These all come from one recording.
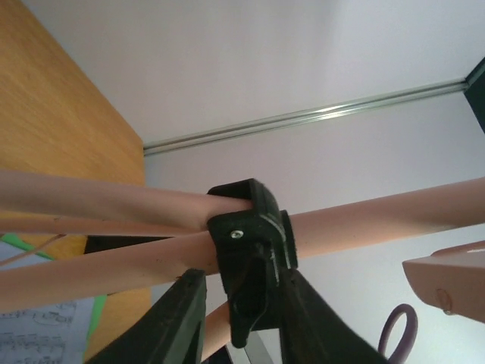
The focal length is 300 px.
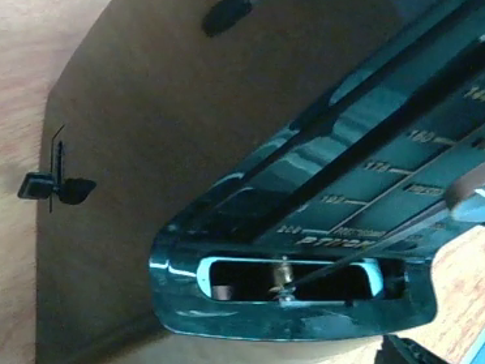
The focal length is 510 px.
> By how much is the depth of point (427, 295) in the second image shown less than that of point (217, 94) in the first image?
593 millimeters.
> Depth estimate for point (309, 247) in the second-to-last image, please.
125 millimeters.
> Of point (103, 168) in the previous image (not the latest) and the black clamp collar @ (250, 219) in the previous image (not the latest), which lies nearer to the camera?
The black clamp collar @ (250, 219) in the previous image (not the latest).
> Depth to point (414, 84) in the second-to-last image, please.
822 millimeters.
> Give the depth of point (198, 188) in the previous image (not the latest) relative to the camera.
825 millimeters.
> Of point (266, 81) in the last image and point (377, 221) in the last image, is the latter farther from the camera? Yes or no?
Yes.
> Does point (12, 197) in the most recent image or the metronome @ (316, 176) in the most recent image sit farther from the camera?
Point (12, 197) in the most recent image.
